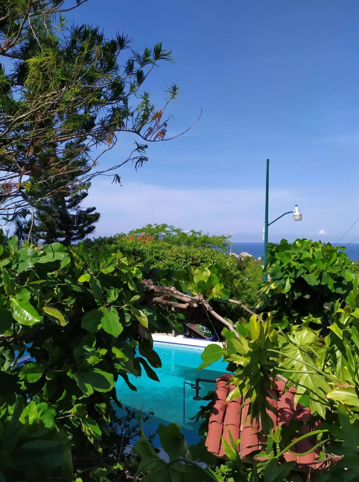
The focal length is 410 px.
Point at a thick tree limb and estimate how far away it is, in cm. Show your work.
Pixel: (194, 303)
Opposite edges: (141, 280), (287, 380)
Size in the image = sqrt((287 - 141)**2 + (380 - 280)**2) = 177 px
Real size ~ 155.0 cm
Distance = focal length * real size / size in the image = 410 * 155.0 / 177 = 359.0 cm
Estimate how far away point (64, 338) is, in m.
3.641
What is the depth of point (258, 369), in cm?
306.4
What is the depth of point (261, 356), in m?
3.048
